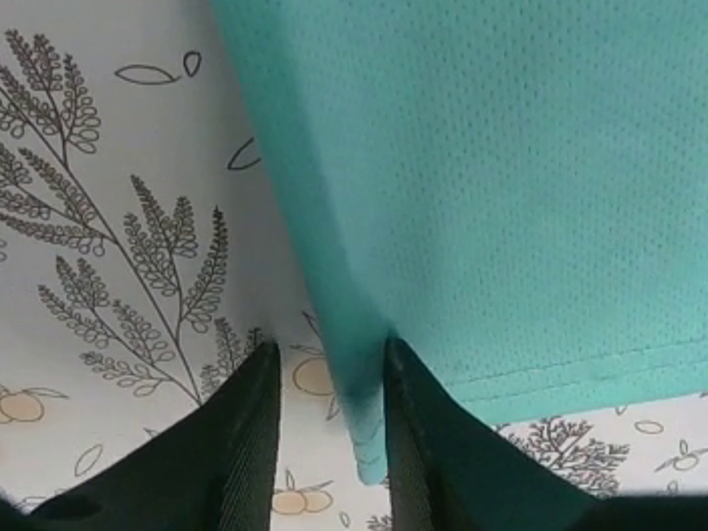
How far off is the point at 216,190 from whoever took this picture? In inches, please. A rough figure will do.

5 in

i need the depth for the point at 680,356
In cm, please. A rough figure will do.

15 cm

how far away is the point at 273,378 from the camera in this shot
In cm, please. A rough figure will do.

13 cm

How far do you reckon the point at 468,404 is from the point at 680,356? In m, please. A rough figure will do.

0.04 m

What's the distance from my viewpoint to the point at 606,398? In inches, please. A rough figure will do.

6 in

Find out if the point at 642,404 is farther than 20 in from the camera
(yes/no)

No

